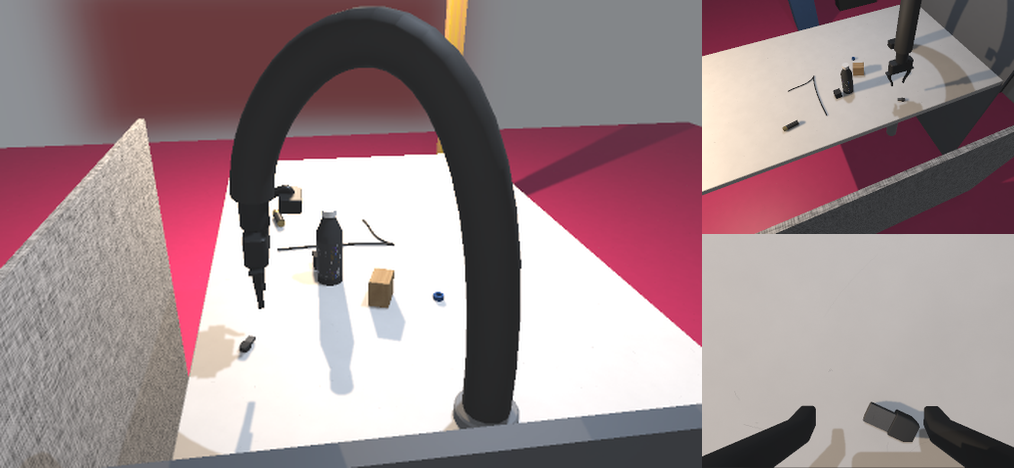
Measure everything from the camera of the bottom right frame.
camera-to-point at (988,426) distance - 252 millimetres
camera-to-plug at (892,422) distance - 243 millimetres
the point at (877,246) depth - 236 millimetres
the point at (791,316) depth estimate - 245 millimetres
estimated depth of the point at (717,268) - 242 millimetres
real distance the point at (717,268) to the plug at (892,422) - 150 millimetres
